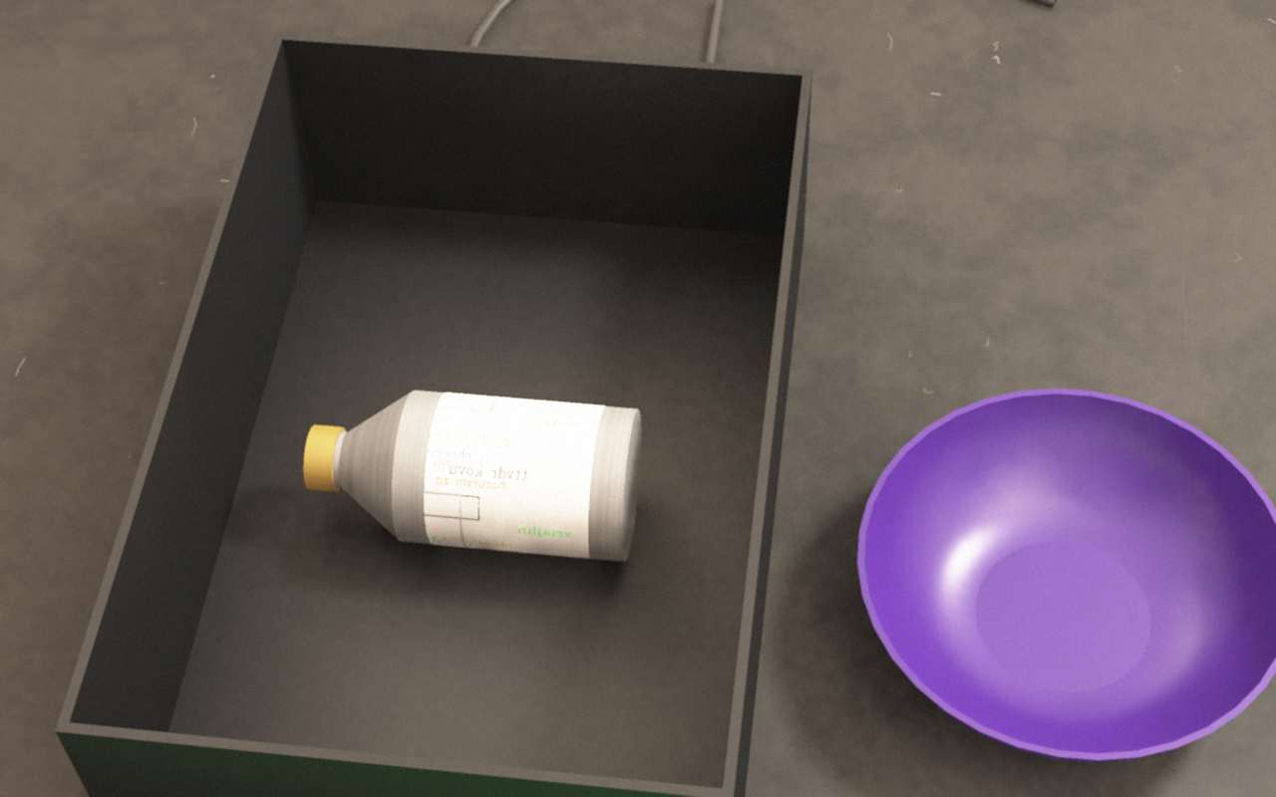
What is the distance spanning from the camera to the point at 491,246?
3.692 ft

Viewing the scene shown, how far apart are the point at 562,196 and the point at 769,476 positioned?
27.1 centimetres

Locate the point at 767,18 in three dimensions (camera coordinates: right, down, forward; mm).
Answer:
(72, -213, 1223)

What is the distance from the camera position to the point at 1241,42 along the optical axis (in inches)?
47.29

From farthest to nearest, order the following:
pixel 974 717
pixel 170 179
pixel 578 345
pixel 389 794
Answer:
1. pixel 170 179
2. pixel 578 345
3. pixel 974 717
4. pixel 389 794

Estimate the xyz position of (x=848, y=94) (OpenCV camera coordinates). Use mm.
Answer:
(115, -166, 1186)

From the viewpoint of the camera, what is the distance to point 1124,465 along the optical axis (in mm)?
1009

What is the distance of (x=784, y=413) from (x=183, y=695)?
30.7 cm

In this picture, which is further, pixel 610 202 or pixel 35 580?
pixel 610 202

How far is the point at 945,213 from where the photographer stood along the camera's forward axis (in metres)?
1.134

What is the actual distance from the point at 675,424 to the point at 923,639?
0.552ft

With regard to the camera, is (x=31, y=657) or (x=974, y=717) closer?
(x=974, y=717)

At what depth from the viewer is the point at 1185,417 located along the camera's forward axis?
1.052 metres

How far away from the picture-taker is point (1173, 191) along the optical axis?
113.8 cm

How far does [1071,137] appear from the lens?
1163mm

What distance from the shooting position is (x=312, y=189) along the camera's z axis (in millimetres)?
1135

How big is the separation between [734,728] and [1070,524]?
25.7 centimetres
